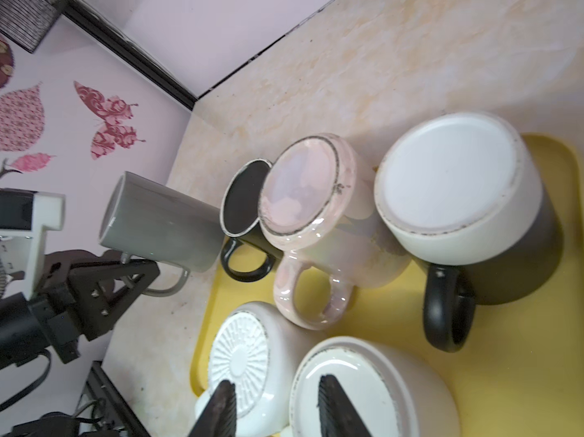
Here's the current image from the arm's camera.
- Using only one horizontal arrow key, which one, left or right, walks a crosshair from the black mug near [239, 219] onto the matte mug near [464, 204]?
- Right.
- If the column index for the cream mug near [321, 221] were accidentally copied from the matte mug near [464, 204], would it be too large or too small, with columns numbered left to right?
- Too large.
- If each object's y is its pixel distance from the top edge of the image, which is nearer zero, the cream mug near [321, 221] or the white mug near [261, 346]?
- The cream mug.
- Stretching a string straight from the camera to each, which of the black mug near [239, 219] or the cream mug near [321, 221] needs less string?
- The cream mug.
